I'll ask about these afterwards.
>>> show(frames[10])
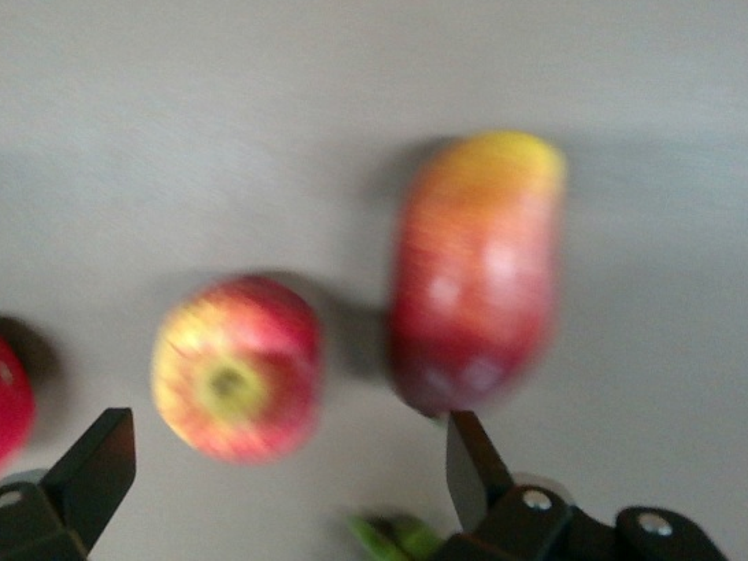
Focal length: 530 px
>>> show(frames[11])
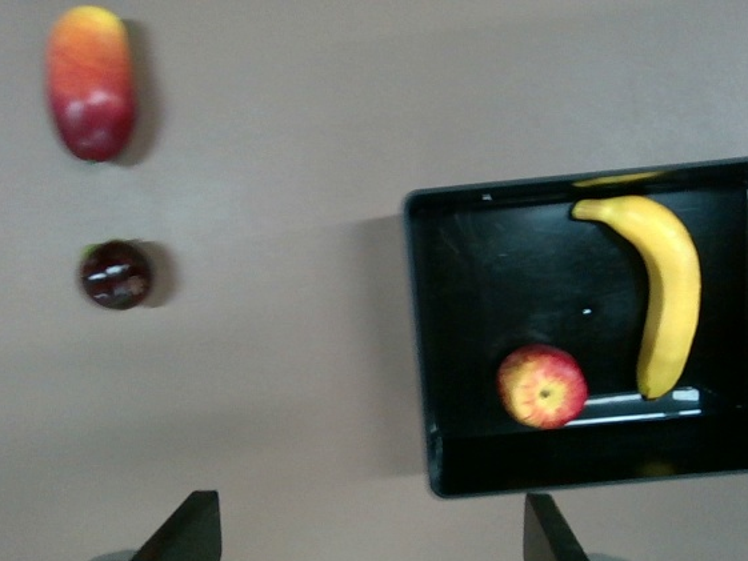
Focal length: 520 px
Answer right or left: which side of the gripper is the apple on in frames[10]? left
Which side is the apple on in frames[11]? right
